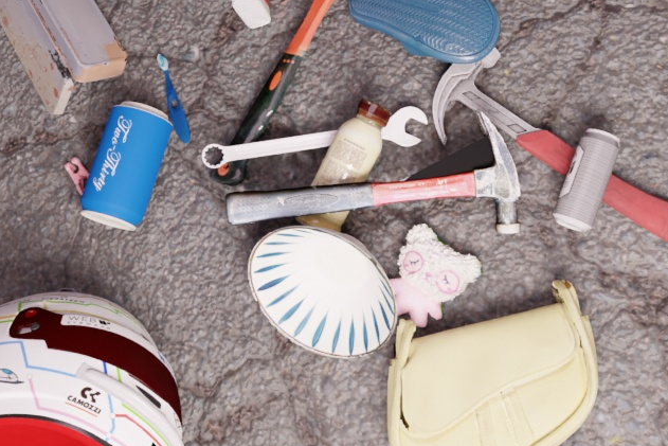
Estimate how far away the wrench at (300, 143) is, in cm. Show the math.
Edges: (203, 164), (427, 121)
Physical span across the view ≈ 27.4 cm
Span in the image = √((427 - 203)² + (164 - 121)²) = 228 px
Focal length ≈ 970 px
Distance from the camera = focal length · physical span / span in the image = 970 · 27.4 / 228 = 116.6 cm
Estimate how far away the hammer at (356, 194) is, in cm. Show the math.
Edges: (225, 198), (515, 207)
Physical span across the view ≈ 32.3 cm
Span in the image = √((515 - 225)² + (207 - 198)²) = 290 px
Distance from the camera = focal length · physical span / span in the image = 970 · 32.3 / 290 = 108.0 cm
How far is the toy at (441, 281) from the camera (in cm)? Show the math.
Edges: (445, 244), (399, 314)
Physical span across the view ≈ 9.5 cm
Span in the image = √((445 - 399)² + (314 - 244)²) = 84 px
Distance from the camera = focal length · physical span / span in the image = 970 · 9.5 / 84 = 109.7 cm
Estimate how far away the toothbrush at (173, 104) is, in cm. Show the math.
Edges: (157, 55), (186, 143)
Physical span across the view ≈ 12.0 cm
Span in the image = √((186 - 157)² + (143 - 55)²) = 93 px
Distance from the camera = focal length · physical span / span in the image = 970 · 12.0 / 93 = 125.2 cm
